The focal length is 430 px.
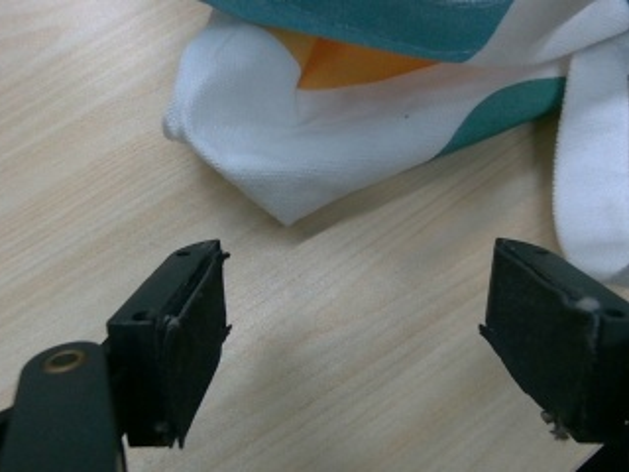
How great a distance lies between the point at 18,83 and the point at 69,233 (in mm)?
75

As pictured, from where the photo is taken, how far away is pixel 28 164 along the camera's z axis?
0.520 ft

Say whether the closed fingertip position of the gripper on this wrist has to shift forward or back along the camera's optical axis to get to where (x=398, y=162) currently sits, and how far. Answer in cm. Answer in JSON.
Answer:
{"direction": "forward", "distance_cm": 2.3}

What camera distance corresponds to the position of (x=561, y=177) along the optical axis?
0.439ft

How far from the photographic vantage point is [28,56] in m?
0.18

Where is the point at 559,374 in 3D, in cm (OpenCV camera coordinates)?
(4.2, 2.4, 7.1)

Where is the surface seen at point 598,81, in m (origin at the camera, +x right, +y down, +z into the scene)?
(0.096, -0.052, 0.141)

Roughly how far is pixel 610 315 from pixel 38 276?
0.16 metres

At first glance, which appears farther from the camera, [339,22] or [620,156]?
[620,156]

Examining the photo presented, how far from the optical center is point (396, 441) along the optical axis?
0.12 metres

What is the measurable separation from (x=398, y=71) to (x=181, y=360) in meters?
0.12

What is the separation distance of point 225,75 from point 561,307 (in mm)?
102

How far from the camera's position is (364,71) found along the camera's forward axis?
0.478ft

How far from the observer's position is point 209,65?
121 millimetres

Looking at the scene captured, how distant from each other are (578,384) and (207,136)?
0.10m

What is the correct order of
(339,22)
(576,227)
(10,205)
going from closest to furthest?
1. (339,22)
2. (576,227)
3. (10,205)

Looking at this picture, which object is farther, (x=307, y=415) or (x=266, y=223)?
(x=266, y=223)

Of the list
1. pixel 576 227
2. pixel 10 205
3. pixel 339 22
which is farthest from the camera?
pixel 10 205

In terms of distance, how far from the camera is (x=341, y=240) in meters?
0.14

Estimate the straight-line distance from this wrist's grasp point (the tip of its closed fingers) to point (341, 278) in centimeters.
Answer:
2.3

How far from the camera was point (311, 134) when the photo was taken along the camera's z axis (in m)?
0.14

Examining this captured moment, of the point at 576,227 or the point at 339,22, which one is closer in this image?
the point at 339,22

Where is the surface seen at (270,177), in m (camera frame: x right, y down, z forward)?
(-0.013, -0.017, 0.123)

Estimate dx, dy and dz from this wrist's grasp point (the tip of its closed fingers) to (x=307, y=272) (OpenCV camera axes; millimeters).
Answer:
(-14, 4, 23)

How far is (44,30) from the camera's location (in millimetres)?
184

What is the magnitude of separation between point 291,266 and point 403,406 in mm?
53

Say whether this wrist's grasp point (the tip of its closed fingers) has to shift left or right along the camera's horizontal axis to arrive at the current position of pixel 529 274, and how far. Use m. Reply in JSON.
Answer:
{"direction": "right", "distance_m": 0.028}
